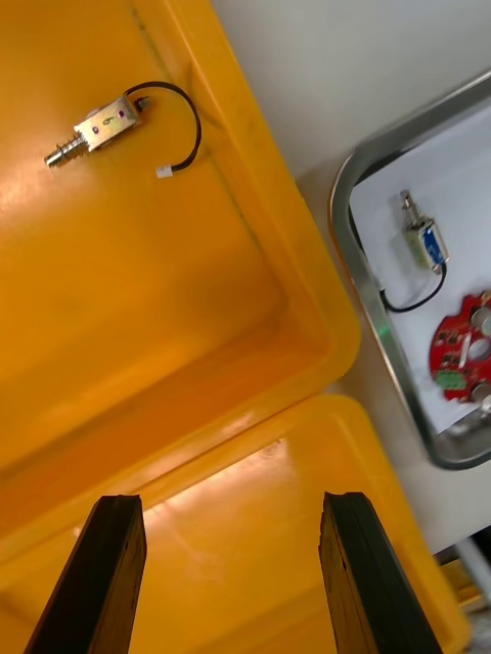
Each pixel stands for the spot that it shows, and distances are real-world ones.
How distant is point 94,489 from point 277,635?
0.980 feet

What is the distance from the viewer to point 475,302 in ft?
0.918

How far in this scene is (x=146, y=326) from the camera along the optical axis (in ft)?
0.833

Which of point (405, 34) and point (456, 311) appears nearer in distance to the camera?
point (405, 34)

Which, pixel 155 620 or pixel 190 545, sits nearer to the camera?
pixel 190 545

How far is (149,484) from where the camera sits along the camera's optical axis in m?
0.220

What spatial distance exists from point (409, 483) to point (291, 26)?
13.69 inches

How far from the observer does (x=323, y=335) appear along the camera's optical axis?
0.678 ft

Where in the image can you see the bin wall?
(266, 246)

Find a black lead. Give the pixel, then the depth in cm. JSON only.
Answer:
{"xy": [102, 126], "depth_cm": 19.5}

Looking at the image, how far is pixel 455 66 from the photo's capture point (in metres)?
0.229

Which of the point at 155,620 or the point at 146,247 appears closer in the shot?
the point at 146,247

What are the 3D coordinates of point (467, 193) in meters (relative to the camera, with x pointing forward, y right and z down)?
(0.254, 0.148, -0.079)

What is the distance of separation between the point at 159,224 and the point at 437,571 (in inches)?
12.38

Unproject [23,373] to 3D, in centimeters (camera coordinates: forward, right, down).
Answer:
(25.2, -13.4, 3.6)

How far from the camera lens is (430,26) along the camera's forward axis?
0.720ft

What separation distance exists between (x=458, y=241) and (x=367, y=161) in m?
0.101

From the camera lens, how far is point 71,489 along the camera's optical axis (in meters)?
0.225

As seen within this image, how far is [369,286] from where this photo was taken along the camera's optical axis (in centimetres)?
23.6
